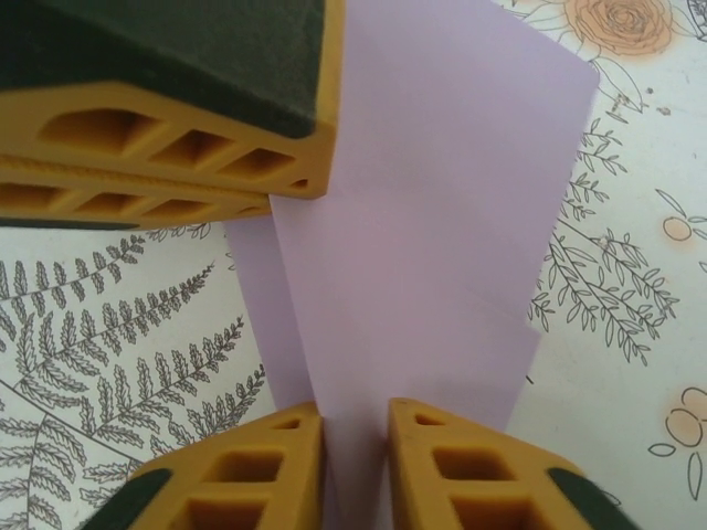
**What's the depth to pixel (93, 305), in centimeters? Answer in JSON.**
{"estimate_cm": 11.8}

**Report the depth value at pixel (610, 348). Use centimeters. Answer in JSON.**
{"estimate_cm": 11.9}

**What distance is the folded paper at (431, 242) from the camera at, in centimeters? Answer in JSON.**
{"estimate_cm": 11.8}

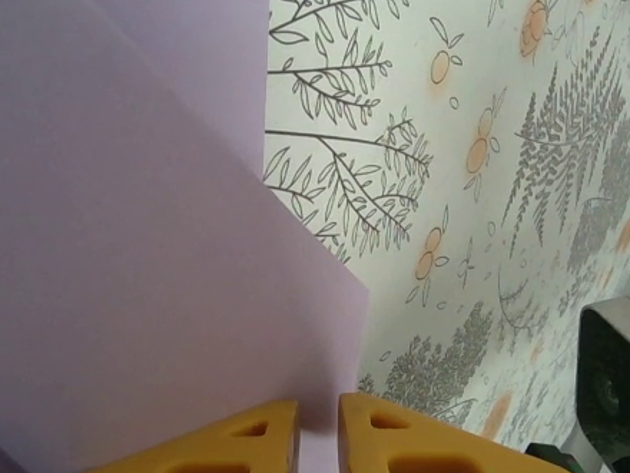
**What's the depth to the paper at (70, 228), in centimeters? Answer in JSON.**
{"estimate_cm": 6.4}

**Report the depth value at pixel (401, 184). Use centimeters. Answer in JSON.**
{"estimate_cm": 13.9}

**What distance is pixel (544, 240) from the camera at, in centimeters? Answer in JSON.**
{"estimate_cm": 26.8}

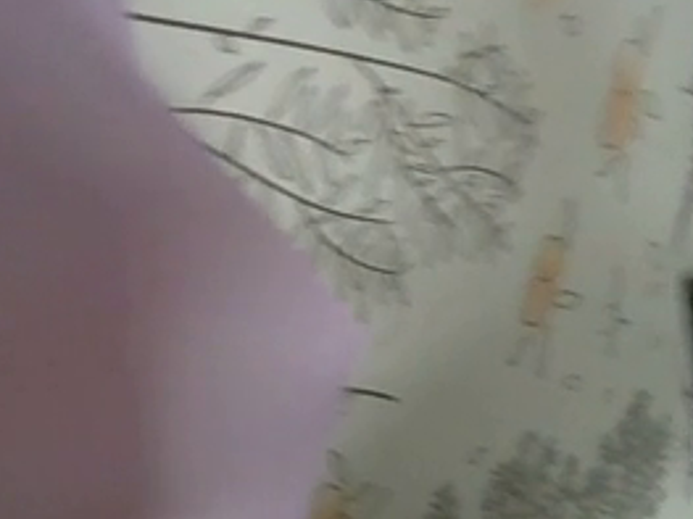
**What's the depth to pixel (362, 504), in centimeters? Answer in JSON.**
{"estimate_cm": 15.9}

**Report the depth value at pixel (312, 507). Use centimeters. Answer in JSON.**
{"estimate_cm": 14.8}

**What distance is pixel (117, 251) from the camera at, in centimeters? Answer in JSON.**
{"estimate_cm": 10.7}

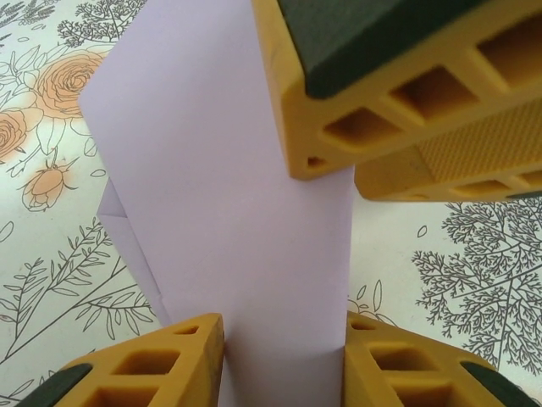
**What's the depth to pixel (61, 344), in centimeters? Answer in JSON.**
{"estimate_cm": 11.0}

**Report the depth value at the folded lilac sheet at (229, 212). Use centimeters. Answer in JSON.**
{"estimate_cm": 9.4}

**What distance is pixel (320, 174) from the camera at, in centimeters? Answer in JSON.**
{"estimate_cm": 7.2}

